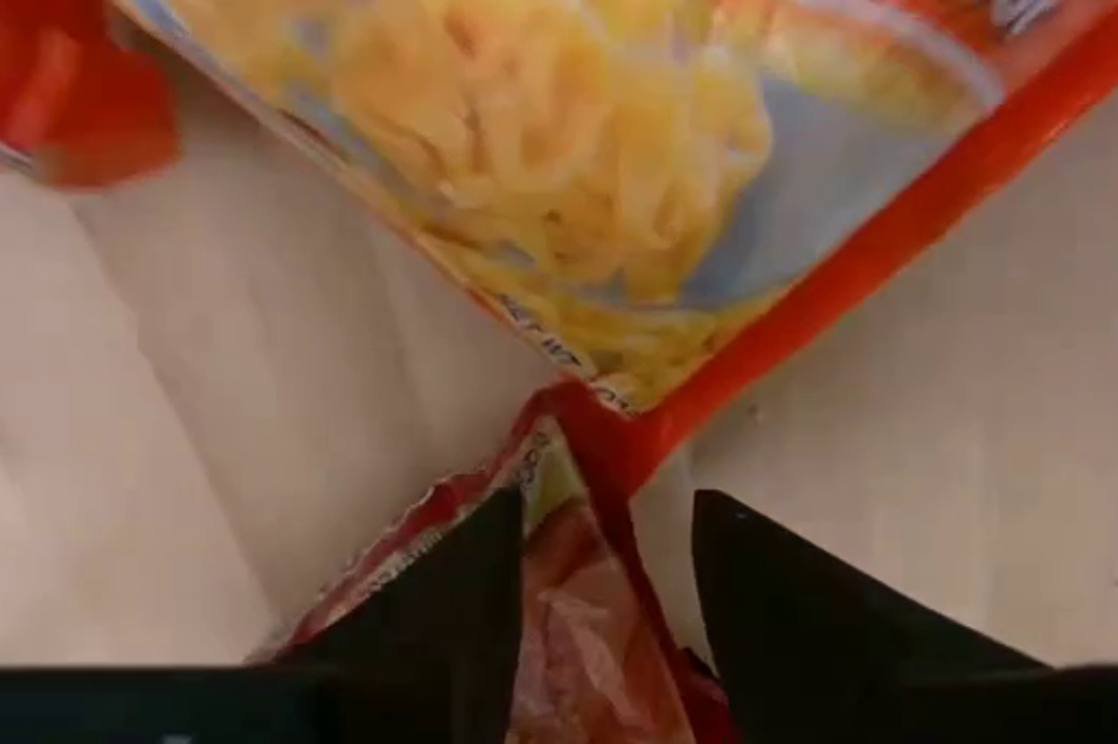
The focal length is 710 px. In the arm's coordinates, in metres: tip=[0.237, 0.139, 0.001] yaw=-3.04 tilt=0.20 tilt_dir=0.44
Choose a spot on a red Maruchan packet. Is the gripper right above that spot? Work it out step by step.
Red Maruchan packet: pixel (1, 77)
Going straight down, the gripper lands at: (618, 515)
Error right in the image: about -0.059 m
Error up in the image: about 0.061 m
Image right, in the arm's axes = (cos(yaw), sin(yaw)) = (cos(-3.04), sin(-3.04)) = (-0.995, -0.101)
Image up, in the arm's axes = (-sin(yaw), cos(yaw)) = (0.101, -0.995)
Move = error right * image right + error up * image up = -0.059 * (-0.995, -0.101) + 0.061 * (0.101, -0.995) = (0.065, -0.055) m
Goal = tip + move = (0.237, 0.139) + (0.065, -0.055) = (0.302, 0.084) m
Distance to move = sqrt(0.065^2 + (-0.055)^2) = 0.085 m
Lined up (within 0.02 m)? 0.085 >= 0.02, so no
